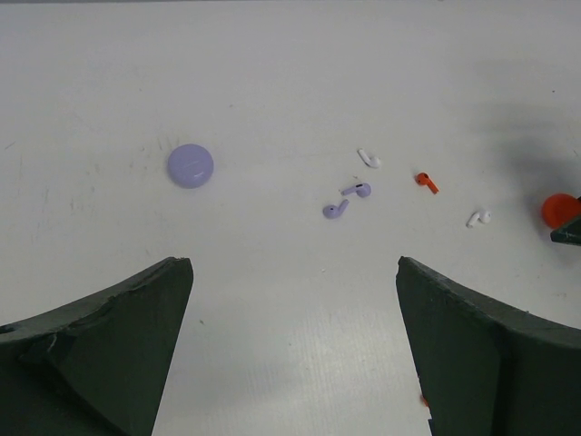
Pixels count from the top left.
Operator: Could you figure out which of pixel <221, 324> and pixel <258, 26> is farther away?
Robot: Pixel <258, 26>.
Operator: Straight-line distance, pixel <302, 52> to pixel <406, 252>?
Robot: 29.7 cm.
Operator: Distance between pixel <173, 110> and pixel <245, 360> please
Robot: 29.5 cm.
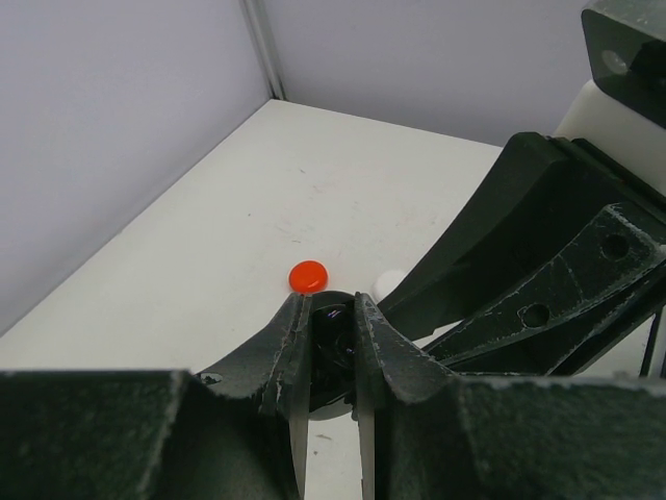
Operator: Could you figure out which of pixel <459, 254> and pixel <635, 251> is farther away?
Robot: Pixel <459, 254>.
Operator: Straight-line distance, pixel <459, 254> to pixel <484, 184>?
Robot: 3.0 cm.
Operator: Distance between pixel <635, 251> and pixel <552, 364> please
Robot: 6.2 cm.
